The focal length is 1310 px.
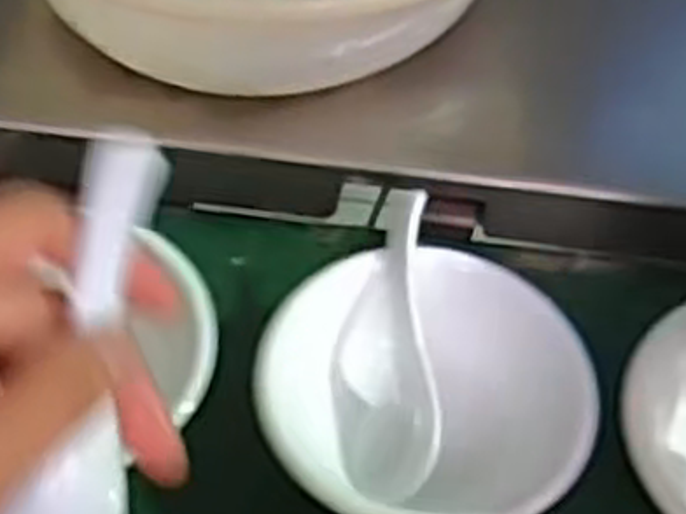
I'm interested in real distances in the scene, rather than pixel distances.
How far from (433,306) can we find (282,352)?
0.057m

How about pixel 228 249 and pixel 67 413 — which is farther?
pixel 228 249

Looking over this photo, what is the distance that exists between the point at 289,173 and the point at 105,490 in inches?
10.13

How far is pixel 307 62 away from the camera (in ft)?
1.644

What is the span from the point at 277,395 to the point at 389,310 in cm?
5.6

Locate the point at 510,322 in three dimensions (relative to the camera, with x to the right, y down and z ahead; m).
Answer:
(0.059, 0.024, 0.479)

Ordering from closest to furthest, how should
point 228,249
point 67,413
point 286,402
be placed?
1. point 67,413
2. point 286,402
3. point 228,249

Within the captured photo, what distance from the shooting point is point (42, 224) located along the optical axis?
28.8 cm

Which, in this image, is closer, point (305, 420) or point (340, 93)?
point (305, 420)

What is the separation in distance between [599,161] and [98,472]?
0.426m

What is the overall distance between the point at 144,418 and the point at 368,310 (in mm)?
200

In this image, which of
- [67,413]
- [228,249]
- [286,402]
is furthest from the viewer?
[228,249]

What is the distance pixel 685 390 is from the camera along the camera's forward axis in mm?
500

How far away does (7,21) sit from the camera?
1.812 feet

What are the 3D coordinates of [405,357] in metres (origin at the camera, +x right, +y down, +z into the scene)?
(0.022, 0.037, 0.481)

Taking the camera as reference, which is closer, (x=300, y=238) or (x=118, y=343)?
(x=118, y=343)

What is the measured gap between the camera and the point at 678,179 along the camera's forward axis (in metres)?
0.668

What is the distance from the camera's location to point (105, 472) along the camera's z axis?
30.6cm

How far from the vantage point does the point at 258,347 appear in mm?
468

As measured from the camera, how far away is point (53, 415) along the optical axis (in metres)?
0.273

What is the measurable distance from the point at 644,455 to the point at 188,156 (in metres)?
0.221

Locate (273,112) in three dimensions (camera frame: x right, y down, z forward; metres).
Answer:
(-0.029, -0.060, 0.546)

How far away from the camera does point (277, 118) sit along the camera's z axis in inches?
21.56
